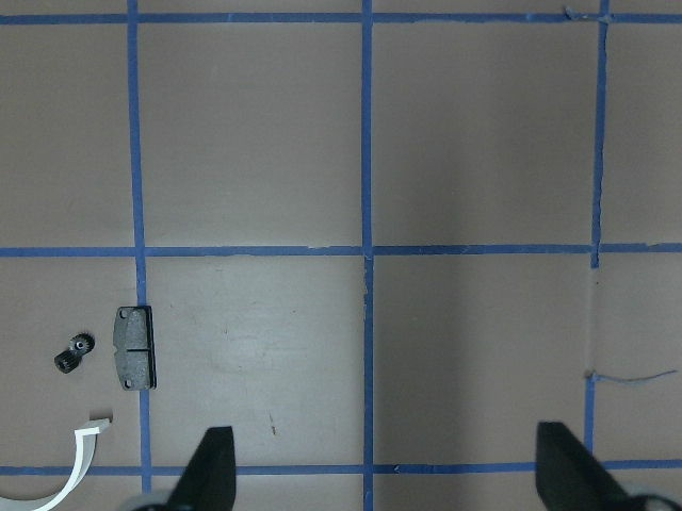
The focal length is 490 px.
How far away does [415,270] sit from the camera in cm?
52.5

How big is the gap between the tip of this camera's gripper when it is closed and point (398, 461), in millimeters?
416

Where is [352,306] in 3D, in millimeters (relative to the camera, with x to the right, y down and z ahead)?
(7, 55, 527)

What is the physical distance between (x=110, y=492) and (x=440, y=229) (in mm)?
459

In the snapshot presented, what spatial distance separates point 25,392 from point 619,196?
67.0 cm

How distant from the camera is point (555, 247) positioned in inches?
20.64

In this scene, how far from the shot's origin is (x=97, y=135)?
0.51 m

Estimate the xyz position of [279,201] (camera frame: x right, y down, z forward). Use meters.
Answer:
(-0.069, -0.056, 0.519)

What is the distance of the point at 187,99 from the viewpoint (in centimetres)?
51.1

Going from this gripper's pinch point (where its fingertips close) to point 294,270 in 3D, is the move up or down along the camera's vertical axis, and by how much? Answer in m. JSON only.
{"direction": "up", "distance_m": 0.041}

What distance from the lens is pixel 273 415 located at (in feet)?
1.75

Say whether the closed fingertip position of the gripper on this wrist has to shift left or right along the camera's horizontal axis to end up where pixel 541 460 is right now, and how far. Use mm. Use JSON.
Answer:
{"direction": "right", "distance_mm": 45}

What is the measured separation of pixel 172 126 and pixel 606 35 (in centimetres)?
46.2

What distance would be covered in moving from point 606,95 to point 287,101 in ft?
1.10

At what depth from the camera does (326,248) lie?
523 mm

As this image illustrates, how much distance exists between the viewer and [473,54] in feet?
1.68

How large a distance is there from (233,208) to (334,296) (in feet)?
0.46

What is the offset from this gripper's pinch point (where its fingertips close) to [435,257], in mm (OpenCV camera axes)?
(84, -56, 364)

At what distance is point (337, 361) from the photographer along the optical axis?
1.741 feet

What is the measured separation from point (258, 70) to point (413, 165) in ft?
0.62

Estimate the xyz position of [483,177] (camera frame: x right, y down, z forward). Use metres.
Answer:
(0.145, -0.082, 0.520)

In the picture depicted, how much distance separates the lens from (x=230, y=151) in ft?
1.69
